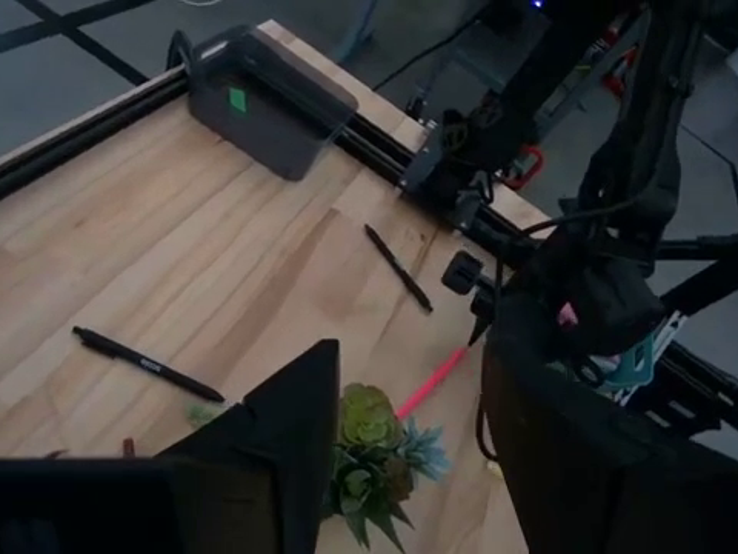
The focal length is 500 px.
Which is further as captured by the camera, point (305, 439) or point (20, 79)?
point (20, 79)

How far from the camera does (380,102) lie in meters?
0.858

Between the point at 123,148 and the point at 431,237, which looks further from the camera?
the point at 431,237

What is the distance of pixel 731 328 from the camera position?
9.311 ft

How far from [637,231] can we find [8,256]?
0.567 meters

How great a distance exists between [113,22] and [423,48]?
5.512 feet

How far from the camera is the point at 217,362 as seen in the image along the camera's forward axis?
0.480m

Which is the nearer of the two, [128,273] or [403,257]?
[128,273]

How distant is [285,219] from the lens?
620mm

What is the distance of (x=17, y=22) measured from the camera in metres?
1.764

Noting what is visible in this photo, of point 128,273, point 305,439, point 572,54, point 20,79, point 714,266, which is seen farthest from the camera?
point 20,79

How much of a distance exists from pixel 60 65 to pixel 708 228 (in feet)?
12.244

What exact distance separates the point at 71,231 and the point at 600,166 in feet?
1.659

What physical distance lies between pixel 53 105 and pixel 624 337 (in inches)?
72.82

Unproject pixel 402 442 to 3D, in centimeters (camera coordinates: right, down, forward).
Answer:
(2.8, 14.1, 42.4)

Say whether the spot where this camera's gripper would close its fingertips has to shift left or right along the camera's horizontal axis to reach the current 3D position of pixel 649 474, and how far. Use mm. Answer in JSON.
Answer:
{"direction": "right", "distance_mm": 21}

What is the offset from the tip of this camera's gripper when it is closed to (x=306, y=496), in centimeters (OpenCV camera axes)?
(-2.1, 1.4, -3.2)

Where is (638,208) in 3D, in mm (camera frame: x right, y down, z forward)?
(231, -58, 423)

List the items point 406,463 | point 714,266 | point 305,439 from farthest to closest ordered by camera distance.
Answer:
point 714,266 > point 406,463 > point 305,439

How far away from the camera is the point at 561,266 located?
47.7 cm

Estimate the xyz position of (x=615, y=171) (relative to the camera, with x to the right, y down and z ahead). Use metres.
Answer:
(0.213, -0.091, 0.428)

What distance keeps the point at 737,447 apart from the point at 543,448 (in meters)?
2.777

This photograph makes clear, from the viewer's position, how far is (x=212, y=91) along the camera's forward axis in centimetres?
62.4

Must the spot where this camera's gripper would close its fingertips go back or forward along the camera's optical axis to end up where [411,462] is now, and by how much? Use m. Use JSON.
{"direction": "forward", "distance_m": 0.293}

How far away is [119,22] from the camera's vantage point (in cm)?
200.1

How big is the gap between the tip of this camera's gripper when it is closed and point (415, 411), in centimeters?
45.8

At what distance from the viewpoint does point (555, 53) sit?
55.8 centimetres
